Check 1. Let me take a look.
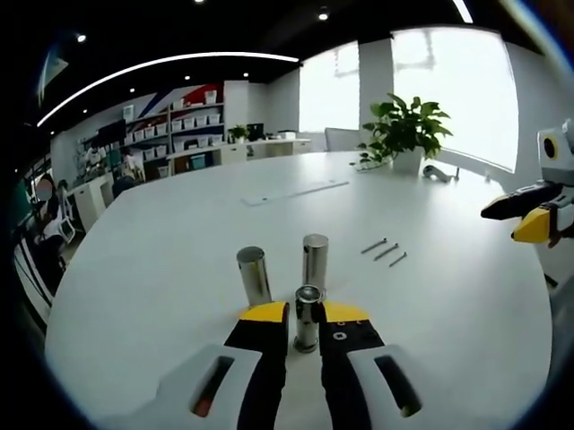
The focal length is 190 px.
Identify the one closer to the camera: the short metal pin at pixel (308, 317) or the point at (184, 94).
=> The short metal pin at pixel (308, 317), it seems.
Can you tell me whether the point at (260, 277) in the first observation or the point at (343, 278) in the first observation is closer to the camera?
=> The point at (260, 277) in the first observation, by the look of it.
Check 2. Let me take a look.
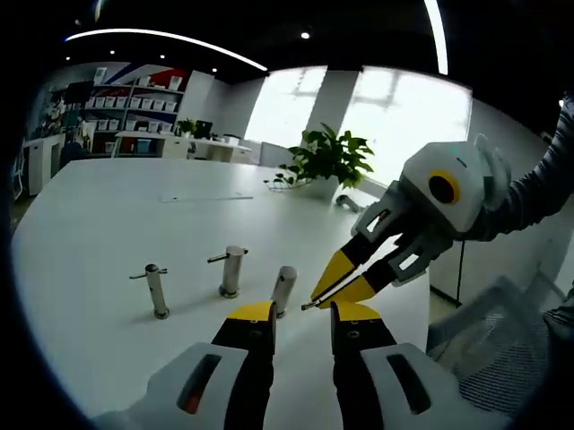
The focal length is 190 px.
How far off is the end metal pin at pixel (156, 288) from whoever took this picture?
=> Its depth is about 12.5 cm.
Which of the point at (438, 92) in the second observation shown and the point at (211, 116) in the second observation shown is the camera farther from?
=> The point at (211, 116) in the second observation shown is the farther one.
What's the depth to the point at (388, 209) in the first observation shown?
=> Maybe 35.2 cm.
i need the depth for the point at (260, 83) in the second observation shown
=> Roughly 371.8 cm.
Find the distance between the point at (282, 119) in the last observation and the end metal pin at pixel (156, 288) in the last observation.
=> Around 384.6 cm.
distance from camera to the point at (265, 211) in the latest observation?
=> Roughly 51.1 cm from the viewpoint.
